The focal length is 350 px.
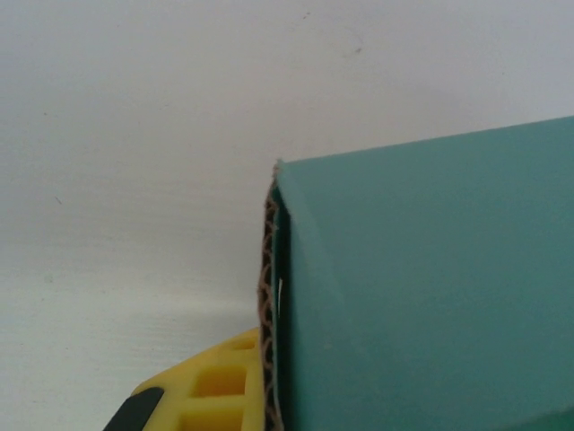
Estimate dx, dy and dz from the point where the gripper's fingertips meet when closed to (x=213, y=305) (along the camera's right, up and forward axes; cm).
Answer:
(-3.8, -1.2, 8.8)

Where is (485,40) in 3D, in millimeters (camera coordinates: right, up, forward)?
(145, 126, 251)

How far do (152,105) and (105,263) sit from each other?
0.084 m

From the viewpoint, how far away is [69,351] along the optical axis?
16.1 cm

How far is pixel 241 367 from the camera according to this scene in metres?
0.070

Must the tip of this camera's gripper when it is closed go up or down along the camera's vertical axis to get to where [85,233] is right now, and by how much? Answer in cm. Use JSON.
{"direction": "up", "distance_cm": 2.6}

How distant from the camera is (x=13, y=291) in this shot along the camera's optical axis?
0.158 metres

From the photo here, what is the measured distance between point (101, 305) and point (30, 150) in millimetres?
82

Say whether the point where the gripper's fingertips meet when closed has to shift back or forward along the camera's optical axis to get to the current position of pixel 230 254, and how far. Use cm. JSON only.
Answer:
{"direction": "forward", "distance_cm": 9.3}

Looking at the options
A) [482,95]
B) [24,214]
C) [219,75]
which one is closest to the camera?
[24,214]

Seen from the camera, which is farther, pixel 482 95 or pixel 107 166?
pixel 482 95

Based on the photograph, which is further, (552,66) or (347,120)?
(552,66)

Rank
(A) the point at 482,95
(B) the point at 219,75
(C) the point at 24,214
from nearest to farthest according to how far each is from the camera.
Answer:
(C) the point at 24,214
(B) the point at 219,75
(A) the point at 482,95

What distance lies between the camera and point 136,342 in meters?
0.169

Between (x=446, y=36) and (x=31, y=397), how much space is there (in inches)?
12.45

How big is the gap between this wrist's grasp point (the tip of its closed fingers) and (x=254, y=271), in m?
0.096

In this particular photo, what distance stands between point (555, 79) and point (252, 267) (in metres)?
0.270

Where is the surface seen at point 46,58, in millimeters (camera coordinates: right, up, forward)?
(-118, 78, 173)

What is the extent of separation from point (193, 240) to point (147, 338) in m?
0.052

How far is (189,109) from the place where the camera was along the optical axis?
0.189m

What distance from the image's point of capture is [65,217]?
167mm

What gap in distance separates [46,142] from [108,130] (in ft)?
0.093

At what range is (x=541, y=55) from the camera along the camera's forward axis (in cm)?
26.3

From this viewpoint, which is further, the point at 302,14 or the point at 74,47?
the point at 302,14

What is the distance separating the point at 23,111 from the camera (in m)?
0.168

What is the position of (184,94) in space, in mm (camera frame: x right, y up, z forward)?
(-54, 65, 189)

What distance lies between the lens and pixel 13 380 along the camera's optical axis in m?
0.155
